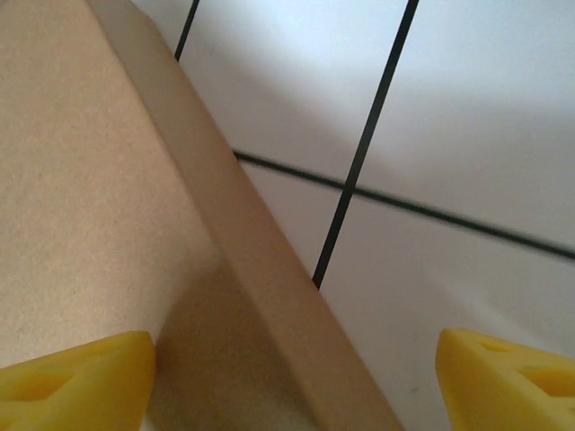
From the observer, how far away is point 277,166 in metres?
0.145

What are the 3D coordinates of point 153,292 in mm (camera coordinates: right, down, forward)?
(-37, 20, 97)

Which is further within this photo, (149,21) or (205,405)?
(149,21)

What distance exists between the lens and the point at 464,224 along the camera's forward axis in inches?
4.72

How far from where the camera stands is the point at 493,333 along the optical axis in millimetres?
114

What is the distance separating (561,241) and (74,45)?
0.553 feet

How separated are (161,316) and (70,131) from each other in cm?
6.7

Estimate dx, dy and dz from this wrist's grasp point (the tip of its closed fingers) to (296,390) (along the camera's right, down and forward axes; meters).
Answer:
(0.000, 0.005, -0.011)

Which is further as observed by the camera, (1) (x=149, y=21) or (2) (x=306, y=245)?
(1) (x=149, y=21)

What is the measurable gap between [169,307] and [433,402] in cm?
9.2

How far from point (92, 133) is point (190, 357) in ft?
0.243

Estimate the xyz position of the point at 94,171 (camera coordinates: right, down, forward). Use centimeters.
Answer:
(-5.9, -1.5, 10.8)

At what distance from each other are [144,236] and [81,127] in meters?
0.044

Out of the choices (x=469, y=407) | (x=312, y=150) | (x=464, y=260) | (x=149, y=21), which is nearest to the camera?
(x=469, y=407)

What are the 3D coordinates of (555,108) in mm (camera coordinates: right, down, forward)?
(87, -36, 114)

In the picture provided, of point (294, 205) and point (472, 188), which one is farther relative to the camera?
point (294, 205)

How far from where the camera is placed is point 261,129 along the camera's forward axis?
0.490ft

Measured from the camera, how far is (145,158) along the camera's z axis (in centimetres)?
10.2

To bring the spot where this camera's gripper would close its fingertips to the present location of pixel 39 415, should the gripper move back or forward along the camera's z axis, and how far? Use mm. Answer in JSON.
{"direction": "back", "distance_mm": 36}

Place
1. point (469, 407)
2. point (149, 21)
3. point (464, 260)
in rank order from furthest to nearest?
point (149, 21)
point (464, 260)
point (469, 407)

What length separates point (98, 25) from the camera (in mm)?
113

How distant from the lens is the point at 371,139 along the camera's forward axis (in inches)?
5.25

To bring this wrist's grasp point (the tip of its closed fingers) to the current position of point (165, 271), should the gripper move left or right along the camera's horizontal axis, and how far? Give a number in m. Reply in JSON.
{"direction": "left", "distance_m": 0.035}

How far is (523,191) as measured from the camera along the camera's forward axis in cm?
11.5

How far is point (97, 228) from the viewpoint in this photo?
10.6cm

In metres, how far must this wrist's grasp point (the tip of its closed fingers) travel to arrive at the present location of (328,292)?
0.043
